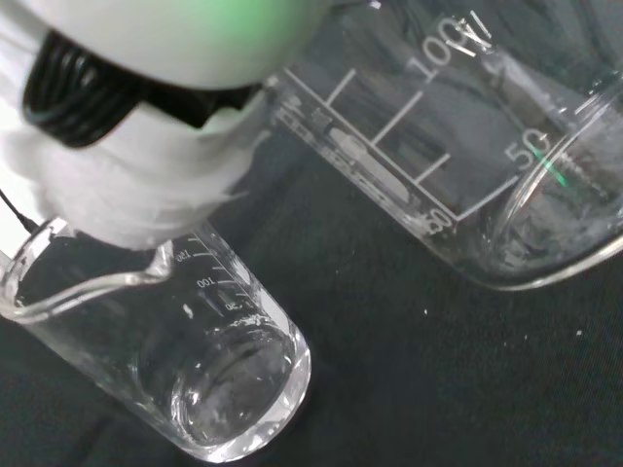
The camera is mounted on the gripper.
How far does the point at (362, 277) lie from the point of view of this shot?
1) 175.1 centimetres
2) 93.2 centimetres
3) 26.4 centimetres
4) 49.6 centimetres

3

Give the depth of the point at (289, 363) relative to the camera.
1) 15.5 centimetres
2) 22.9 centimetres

2

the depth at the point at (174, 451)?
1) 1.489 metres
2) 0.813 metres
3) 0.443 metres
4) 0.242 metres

4

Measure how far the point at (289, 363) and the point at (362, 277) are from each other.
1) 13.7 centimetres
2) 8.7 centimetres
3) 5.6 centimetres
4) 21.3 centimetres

3

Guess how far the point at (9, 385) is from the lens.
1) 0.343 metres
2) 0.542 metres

1

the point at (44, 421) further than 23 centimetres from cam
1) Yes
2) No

1

